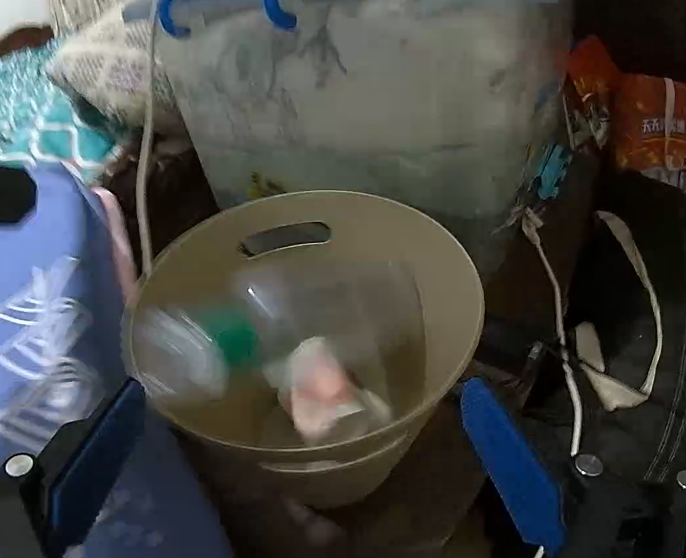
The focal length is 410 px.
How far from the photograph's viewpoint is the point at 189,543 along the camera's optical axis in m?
0.146

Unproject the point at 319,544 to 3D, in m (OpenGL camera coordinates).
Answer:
(-0.015, -0.234, -0.304)

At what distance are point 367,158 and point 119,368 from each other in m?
0.245

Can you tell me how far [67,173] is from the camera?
0.422 metres

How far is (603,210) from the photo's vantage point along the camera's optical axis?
1.926ft

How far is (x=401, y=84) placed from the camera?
265 millimetres

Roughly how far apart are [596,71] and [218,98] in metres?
0.818

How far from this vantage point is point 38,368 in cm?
17.6

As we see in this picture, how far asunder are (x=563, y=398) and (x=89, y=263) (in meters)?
0.476

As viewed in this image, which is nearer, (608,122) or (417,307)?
(417,307)

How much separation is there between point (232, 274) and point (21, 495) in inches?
10.48

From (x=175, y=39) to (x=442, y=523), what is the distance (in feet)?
1.706

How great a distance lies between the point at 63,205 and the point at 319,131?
280 mm

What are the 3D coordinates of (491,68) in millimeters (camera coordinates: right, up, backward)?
(102, 139, -233)

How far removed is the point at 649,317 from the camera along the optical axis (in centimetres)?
39.6

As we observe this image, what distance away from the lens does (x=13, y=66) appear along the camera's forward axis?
1.315m

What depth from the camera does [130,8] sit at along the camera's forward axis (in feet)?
1.153

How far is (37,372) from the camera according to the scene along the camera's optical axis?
6.85 inches

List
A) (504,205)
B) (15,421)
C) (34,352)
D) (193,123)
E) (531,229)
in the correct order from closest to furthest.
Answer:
(15,421), (34,352), (504,205), (193,123), (531,229)

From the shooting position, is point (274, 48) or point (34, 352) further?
point (274, 48)

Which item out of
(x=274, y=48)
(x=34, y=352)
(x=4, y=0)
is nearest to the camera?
(x=34, y=352)

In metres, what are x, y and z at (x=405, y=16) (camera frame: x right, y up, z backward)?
(0.045, 0.170, -0.223)

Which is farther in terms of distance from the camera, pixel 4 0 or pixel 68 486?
pixel 4 0
